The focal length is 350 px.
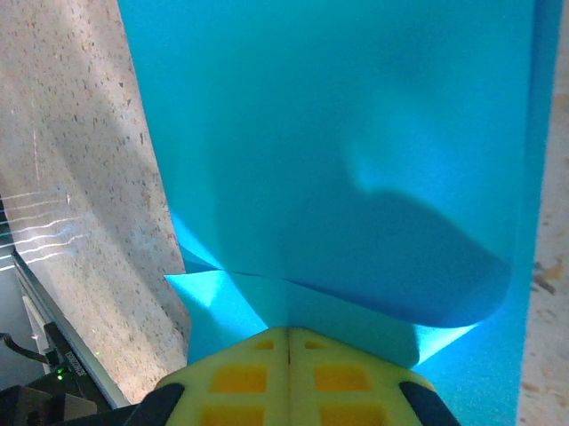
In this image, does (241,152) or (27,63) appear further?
(27,63)

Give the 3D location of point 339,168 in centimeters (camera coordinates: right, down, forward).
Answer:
(1.1, -1.0, 6.9)

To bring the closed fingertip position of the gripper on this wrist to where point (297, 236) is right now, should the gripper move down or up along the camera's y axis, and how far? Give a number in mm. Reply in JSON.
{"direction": "up", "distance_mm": 30}

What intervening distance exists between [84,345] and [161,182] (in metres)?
0.279

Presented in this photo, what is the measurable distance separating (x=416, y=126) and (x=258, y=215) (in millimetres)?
46

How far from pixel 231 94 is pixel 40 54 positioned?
0.169 meters

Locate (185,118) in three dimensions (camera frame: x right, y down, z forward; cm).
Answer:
(-3.0, -2.9, 10.3)

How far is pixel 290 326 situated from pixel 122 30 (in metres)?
0.112

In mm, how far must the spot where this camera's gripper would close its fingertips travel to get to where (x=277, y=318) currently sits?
8

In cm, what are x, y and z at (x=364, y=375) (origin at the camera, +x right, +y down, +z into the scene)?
(1.5, 3.1, 6.8)

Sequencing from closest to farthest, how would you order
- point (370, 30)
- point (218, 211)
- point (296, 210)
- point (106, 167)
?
point (370, 30) → point (296, 210) → point (218, 211) → point (106, 167)

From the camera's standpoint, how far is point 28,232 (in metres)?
0.373

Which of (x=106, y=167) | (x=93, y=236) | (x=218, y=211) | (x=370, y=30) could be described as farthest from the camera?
(x=93, y=236)

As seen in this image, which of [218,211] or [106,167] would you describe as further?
[106,167]

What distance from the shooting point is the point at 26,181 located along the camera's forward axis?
308 mm

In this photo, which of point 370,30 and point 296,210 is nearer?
point 370,30

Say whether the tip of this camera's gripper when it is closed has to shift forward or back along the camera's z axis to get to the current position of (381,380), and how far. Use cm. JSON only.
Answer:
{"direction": "back", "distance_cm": 2.9}

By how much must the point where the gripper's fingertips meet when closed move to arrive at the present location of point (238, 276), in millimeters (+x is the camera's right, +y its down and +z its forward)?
(-15, -17, 10)

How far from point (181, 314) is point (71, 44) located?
12.9cm

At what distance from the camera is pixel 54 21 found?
0.527 ft

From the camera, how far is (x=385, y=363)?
71 mm

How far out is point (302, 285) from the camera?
8.5cm

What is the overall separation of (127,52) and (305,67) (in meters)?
0.082

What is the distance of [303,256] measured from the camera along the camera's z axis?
0.082m

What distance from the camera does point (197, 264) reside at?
0.389 ft

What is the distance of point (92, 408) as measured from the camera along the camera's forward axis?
14.9 cm

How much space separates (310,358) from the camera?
7.3 centimetres
